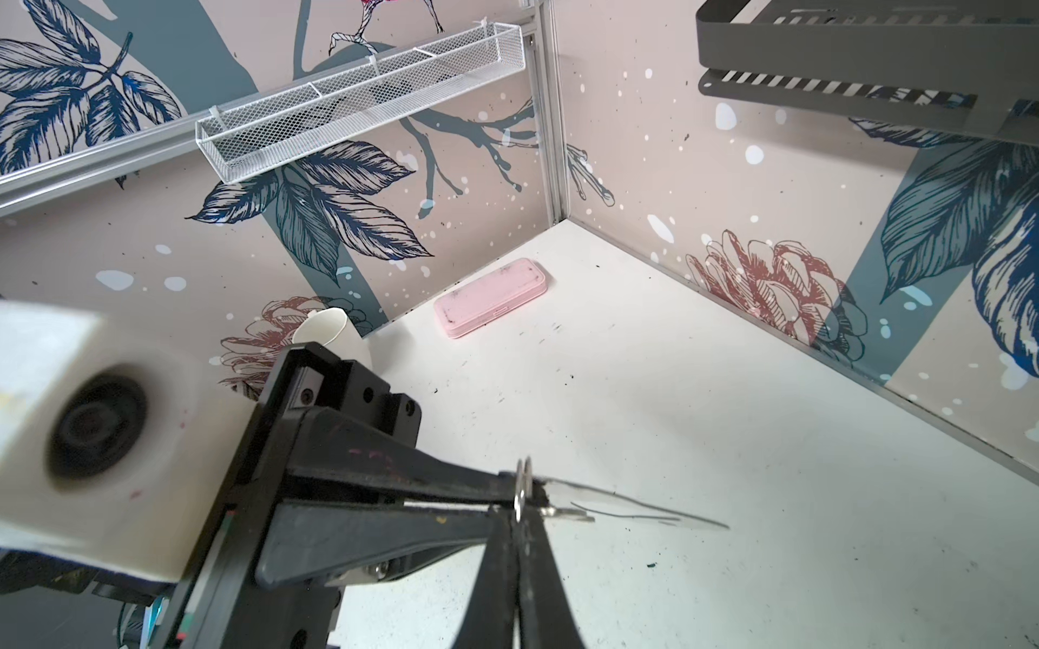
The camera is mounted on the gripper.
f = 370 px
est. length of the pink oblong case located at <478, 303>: 8.0 inches
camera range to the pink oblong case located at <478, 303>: 25.7 inches
